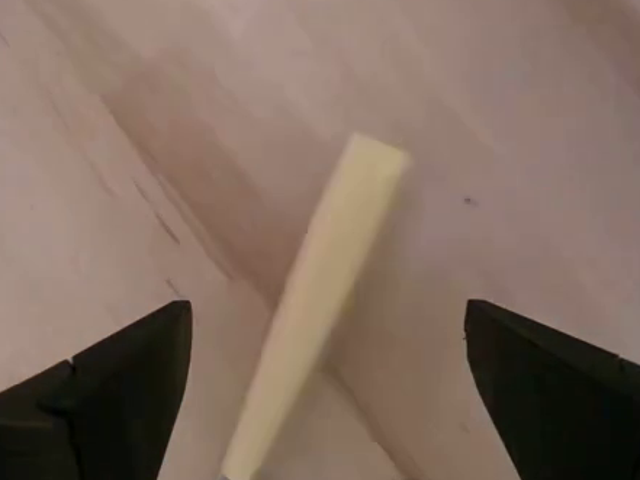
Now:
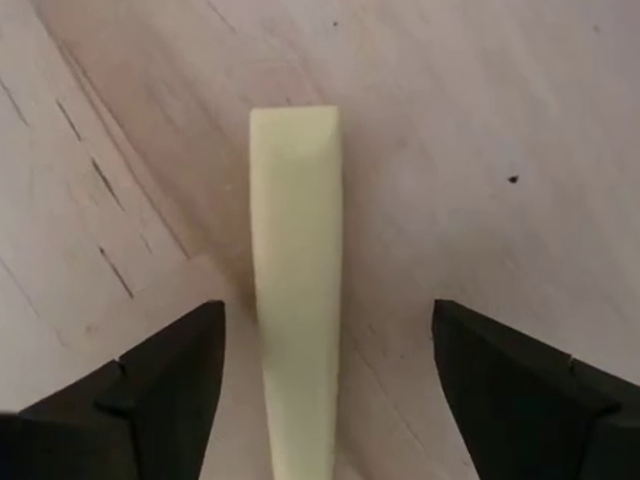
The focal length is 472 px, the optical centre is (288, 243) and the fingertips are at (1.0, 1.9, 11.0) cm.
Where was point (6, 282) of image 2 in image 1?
[101, 312]
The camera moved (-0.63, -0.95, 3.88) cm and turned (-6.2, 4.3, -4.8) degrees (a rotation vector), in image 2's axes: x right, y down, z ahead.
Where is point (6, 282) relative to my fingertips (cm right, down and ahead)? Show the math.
Same point in image 1: (101, 312)
Lens distortion: small
Without the rotation = (101, 312) rotated by (6.2, -4.3, 4.8) degrees = (57, 244)
Shift in x = 57 − 6 = 51 px
Pixels from centre = 57 − 288 = -231 px
Depth = (focal length × move right − pixels from centre × move ahead) / shift = (472 × (-0.63) − (-231) × 3.88) / 51 = (-297.36 − (-896.28)) / 51 = 598.92 / 51 = 11.7 cm
Right of the camera = (x − centre x) × depth / focal length = (6 − 288) × 11.7 / 472 = -7.0 cm
Down from the camera = (y − centre y) × depth / focal length = (282 − 243) × 11.7 / 472 = 1.0 cm
From the fingertips = (right, down, depth) − fingertips = (-7.0, 1.0, 11.7) − (1.0, 1.9, 11.0) = (-8.0, -0.9, 0.7) cm
Between the fingers? no
